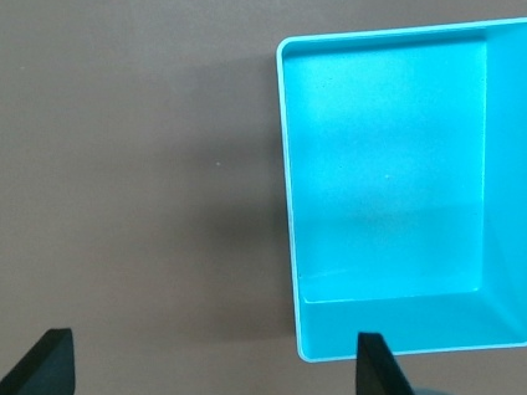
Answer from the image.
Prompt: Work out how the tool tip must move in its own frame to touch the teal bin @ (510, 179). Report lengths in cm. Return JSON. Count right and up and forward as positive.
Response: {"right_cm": 27.9, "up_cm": 1.2, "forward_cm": 32.7}

